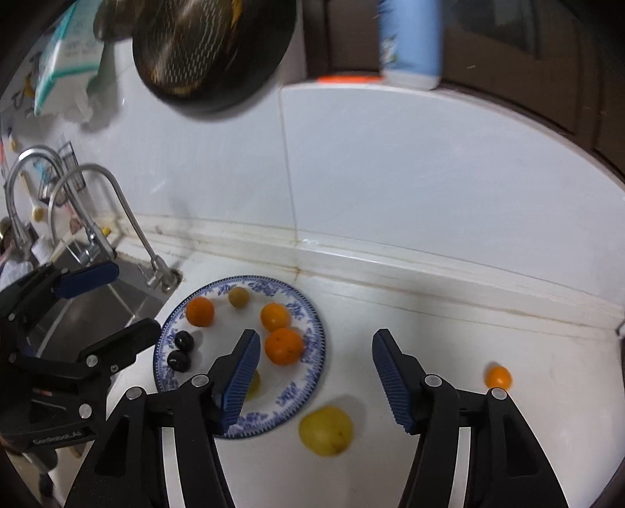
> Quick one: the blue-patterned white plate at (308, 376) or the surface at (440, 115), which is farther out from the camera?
The blue-patterned white plate at (308, 376).
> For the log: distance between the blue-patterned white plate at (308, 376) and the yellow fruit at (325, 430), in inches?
2.8 in.
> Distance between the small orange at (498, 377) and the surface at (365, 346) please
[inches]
6.5 in.
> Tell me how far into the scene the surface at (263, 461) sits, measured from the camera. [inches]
6.9 in.
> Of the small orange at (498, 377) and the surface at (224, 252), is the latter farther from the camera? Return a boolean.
True
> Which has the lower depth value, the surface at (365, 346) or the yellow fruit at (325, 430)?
The yellow fruit at (325, 430).
